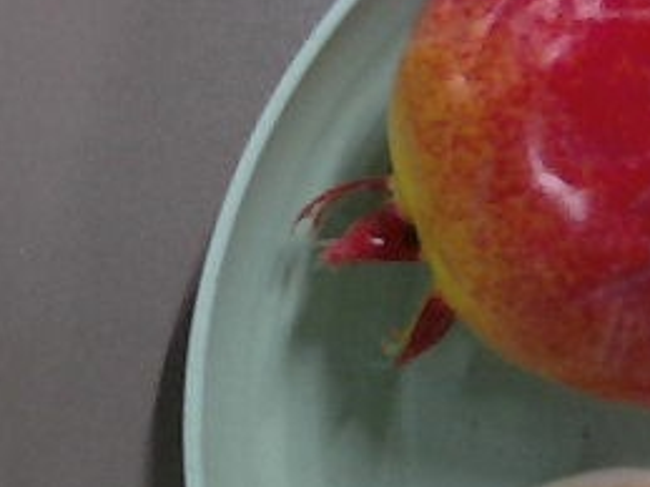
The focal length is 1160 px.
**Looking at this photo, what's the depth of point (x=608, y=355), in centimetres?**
17.0 centimetres.

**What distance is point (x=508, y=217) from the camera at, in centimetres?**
16.4 centimetres.

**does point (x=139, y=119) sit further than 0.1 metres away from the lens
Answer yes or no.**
Yes.

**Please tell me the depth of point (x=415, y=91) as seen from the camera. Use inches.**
6.9 inches.

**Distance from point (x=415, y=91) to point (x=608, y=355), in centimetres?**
4.7 centimetres.

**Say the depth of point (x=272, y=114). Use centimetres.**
19.7 centimetres.

